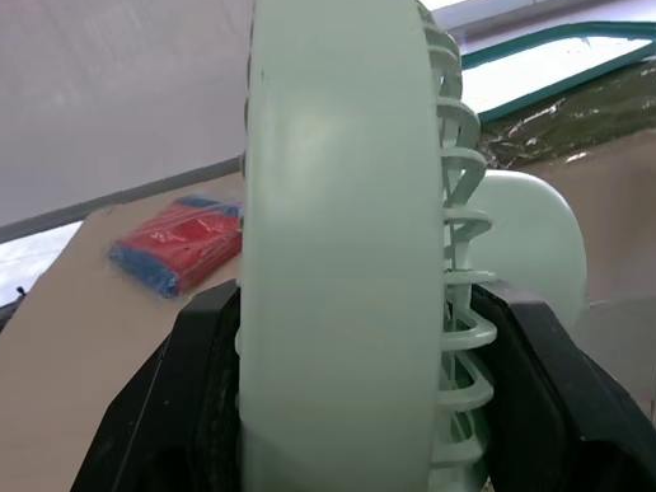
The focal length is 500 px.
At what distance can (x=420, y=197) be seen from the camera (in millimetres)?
61

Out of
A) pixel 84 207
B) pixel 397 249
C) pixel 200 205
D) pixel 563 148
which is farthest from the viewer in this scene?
pixel 84 207

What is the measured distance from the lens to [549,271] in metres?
0.118

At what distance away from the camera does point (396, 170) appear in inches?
2.44

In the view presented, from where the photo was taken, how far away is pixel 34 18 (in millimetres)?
605

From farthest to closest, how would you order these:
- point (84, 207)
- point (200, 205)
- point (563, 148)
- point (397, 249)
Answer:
point (84, 207)
point (200, 205)
point (563, 148)
point (397, 249)

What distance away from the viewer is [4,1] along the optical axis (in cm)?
59.5

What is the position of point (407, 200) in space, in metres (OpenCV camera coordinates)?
(0.010, -0.006, 0.061)

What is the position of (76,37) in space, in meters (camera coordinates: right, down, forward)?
(-0.310, -0.257, 0.618)

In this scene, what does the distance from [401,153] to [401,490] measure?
0.042m

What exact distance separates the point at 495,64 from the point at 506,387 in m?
0.497

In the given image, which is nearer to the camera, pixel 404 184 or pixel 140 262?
pixel 404 184

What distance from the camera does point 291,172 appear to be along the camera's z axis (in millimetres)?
62

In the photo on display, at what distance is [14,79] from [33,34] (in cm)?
6.6

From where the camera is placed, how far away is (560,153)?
42.4 centimetres

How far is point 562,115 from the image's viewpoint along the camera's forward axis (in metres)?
0.409

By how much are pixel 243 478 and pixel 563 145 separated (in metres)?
0.430

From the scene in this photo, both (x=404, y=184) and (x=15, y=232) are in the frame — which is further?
(x=15, y=232)

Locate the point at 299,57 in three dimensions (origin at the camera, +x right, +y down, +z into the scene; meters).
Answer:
(-0.004, -0.025, 0.067)

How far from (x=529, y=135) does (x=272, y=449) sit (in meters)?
0.414

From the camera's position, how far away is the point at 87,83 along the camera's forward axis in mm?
646

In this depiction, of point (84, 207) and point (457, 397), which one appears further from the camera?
point (84, 207)

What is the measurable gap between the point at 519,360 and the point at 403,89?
0.128ft
